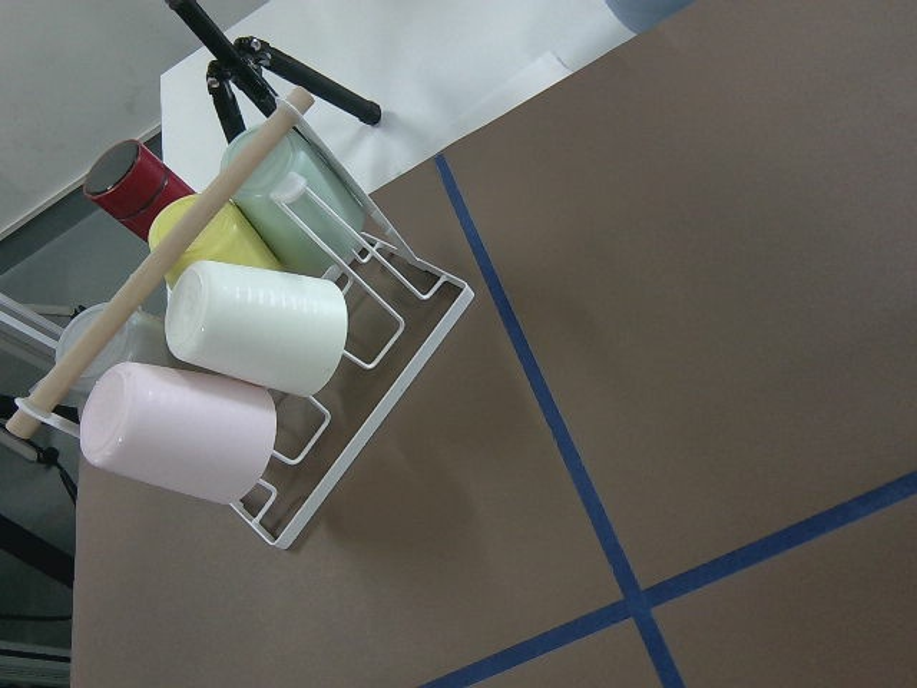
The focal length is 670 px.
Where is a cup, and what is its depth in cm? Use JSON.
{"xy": [265, 328], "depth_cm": 37.3}
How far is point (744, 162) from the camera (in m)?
0.45
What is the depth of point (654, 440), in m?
0.39
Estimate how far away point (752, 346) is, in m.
0.39
